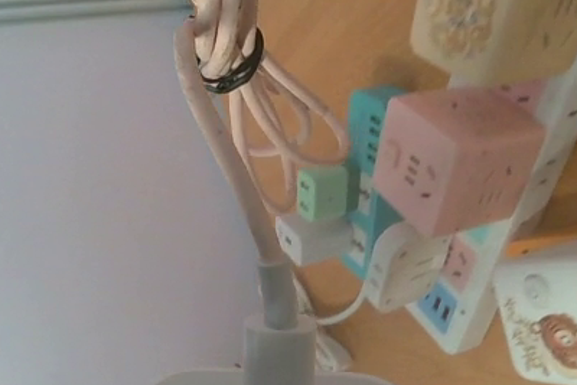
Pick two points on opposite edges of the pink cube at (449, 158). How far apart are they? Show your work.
True size: about 8.1 cm
Opposite edges: (382, 133), (524, 188)
Apparent size = sqrt((524 - 382)^2 + (188 - 133)^2) = 152 px
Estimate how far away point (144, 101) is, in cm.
80.0
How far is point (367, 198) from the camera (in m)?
0.453
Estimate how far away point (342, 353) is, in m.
0.604
